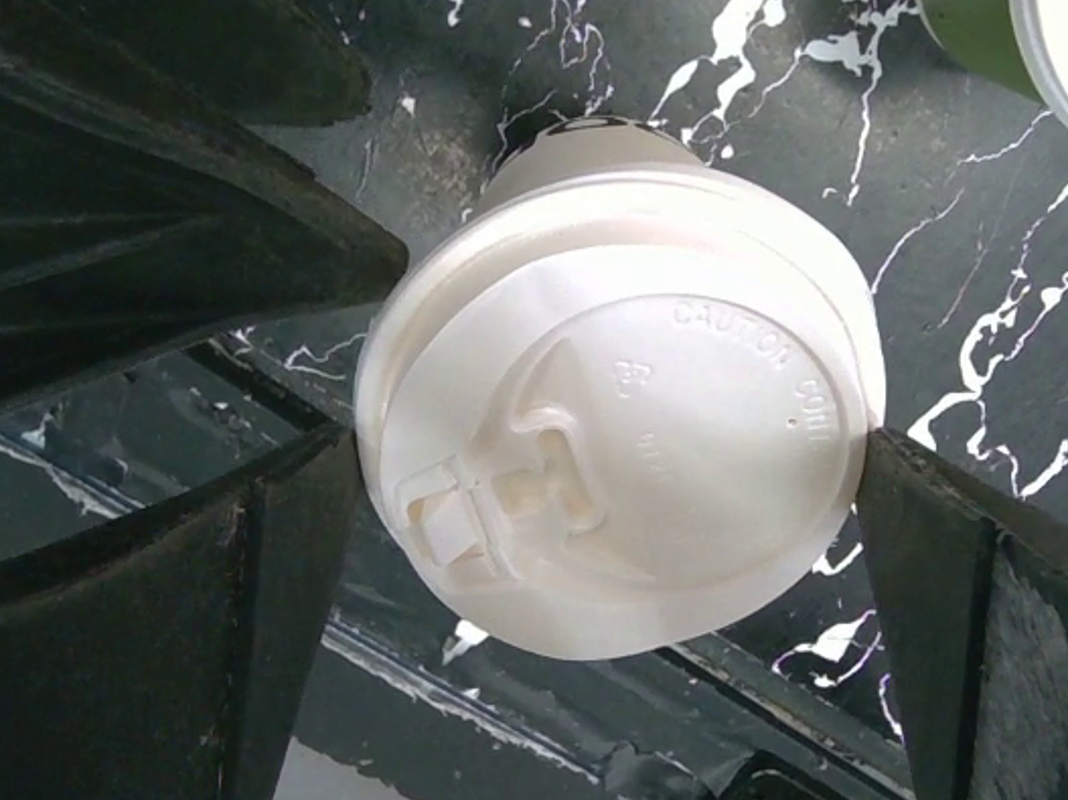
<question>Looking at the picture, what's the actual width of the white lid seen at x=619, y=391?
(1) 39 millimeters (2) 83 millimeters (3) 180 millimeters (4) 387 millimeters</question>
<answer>2</answer>
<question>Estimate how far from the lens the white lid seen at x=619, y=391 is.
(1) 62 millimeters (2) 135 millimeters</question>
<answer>2</answer>
